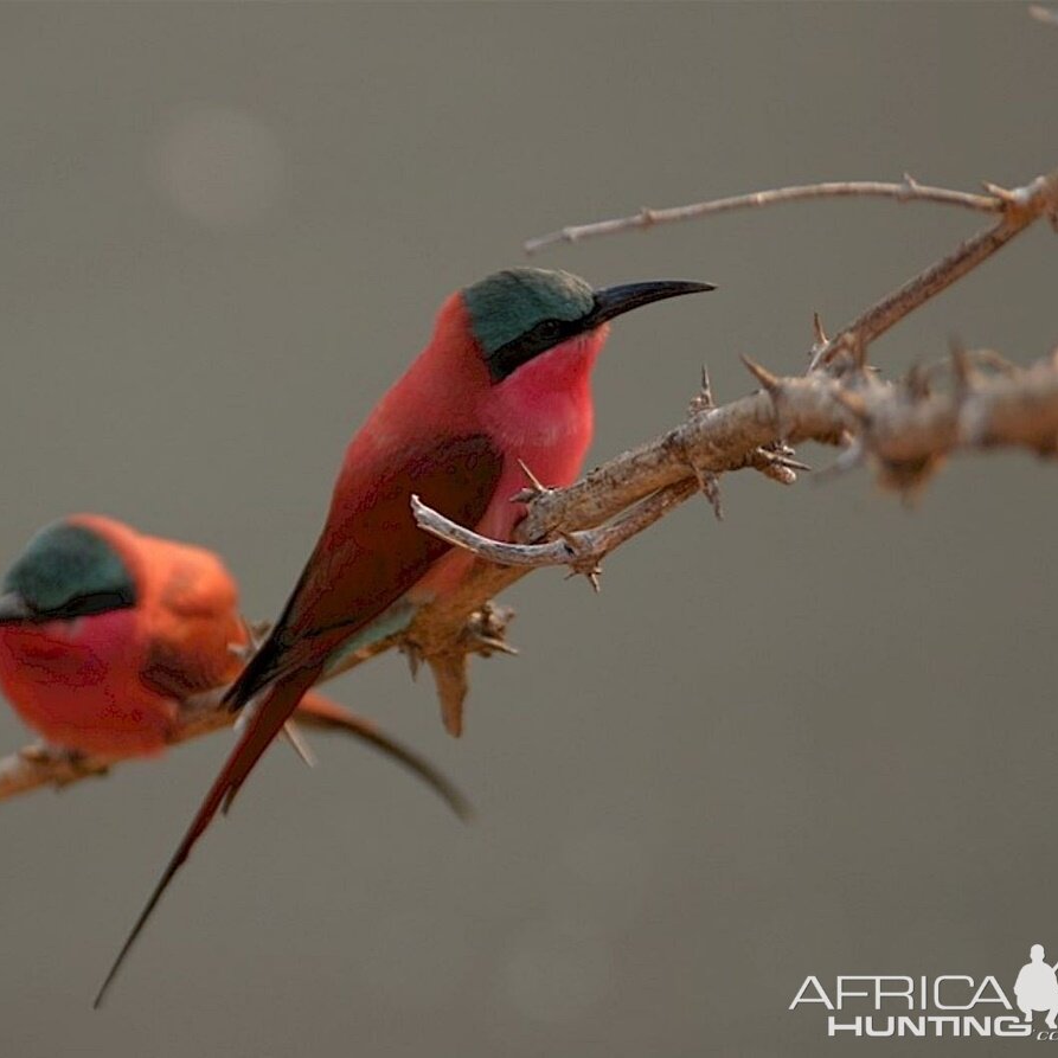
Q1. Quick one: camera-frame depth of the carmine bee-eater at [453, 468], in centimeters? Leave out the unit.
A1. 79.4

